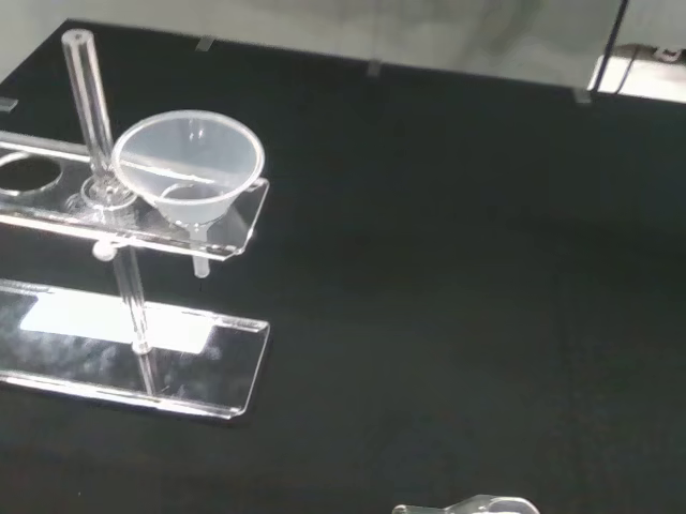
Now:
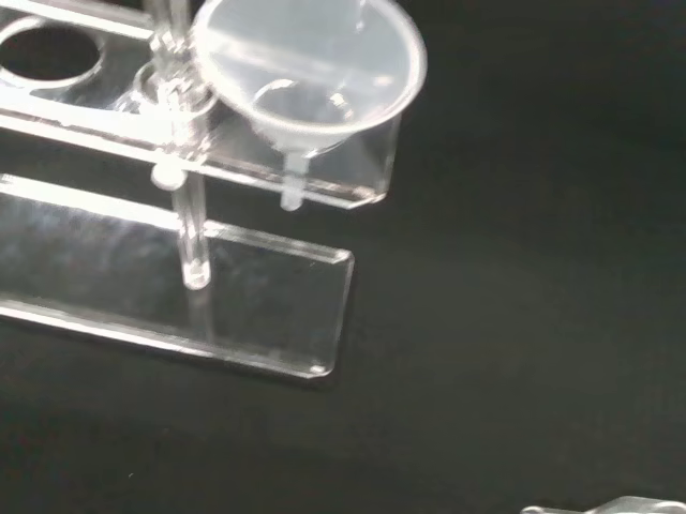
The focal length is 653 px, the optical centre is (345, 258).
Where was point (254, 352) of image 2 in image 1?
[184, 399]
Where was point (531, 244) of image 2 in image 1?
[416, 312]
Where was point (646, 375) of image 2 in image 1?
[506, 407]
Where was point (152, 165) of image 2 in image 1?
[115, 266]
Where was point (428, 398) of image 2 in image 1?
[324, 430]
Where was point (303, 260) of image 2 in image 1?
[229, 330]
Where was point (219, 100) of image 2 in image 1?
[138, 196]
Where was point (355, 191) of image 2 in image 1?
[226, 247]
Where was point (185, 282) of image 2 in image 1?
[133, 349]
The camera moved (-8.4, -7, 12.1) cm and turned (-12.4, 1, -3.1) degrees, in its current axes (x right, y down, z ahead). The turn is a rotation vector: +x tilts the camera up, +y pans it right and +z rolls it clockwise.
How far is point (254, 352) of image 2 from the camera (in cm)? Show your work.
Match in image 1: (184, 399)
Lens distortion: small
With the camera's turn undone = (184, 399) rotated by (12.4, -1, 3.1) degrees = (172, 247)
Parallax in y = 247 − 352 = -105 px
Pixels from centre = 247 − 258 = -11 px
Depth = (focal length × move down − pixels from centre × move ahead) ÷ parallax = (653 × (-7) − (-11) × 12.1) ÷ (-105) = (-4571 − (-133.1)) ÷ (-105) = -4437.9 ÷ (-105) = 42.3 cm
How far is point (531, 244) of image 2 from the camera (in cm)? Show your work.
Match in image 1: (416, 312)
Lens distortion: small
With the camera's turn undone = (416, 312) rotated by (12.4, -1, 3.1) degrees = (406, 174)
Parallax in x = 406 − 531 = -125 px
Pixels from centre = 406 − 345 = 61 px
Depth = (focal length × move right − pixels from centre × move ahead) ÷ parallax = (653 × (-8.4) − 61 × 12.1) ÷ (-125) = (-5485.2 − 738.1) ÷ (-125) = -6223.3 ÷ (-125) = 49.8 cm
